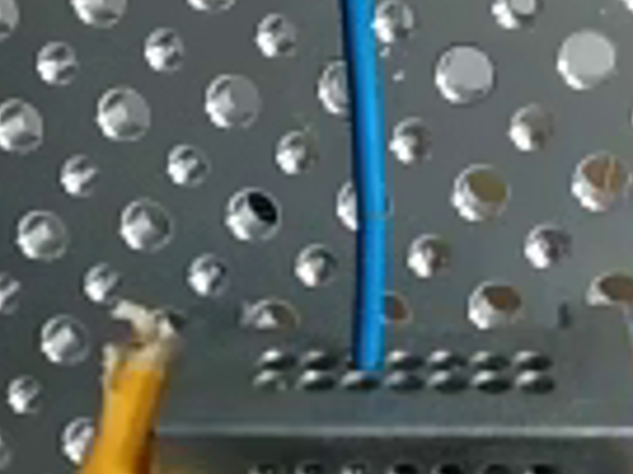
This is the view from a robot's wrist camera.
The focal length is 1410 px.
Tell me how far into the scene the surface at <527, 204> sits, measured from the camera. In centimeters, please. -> 23.1 cm
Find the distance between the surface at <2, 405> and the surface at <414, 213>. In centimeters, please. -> 8.9 cm
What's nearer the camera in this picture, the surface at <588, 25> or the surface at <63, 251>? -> The surface at <588, 25>
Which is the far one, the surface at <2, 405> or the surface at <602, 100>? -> The surface at <2, 405>
